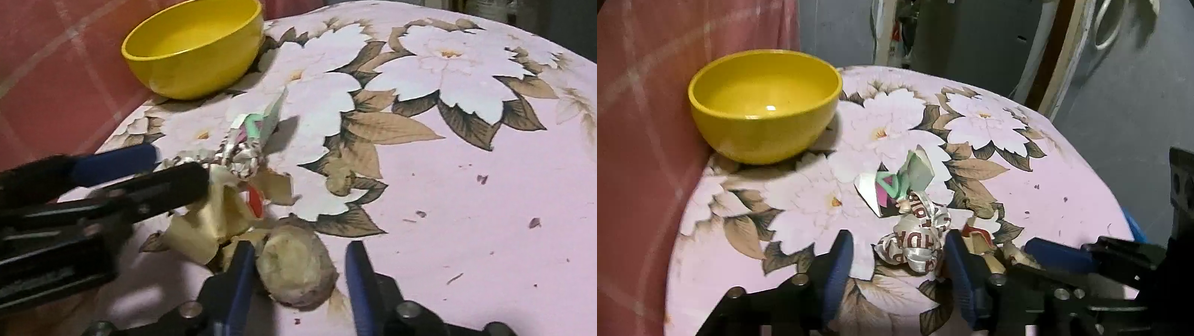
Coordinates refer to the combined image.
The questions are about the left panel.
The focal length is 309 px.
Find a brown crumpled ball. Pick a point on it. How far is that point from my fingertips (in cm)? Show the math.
Where the fingertips would meet: pixel (299, 259), depth: about 12.9 cm
Brown crumpled ball: pixel (296, 273), depth: about 10.6 cm
Forward = object depth - fingertip depth = 10.6 - 12.9 = -2.3 cm
Right of the fingertips: about -0.1 cm
Down from the fingertips: about -0.2 cm
Straight-line distance = sqrt(forward^2 + right^2 + down^2) = sqrt((-2.3)^2 + (-0.1)^2 + (-0.2)^2) = 2.3 cm
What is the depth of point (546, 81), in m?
0.137
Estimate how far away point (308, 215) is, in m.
0.147
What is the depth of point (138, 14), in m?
0.259
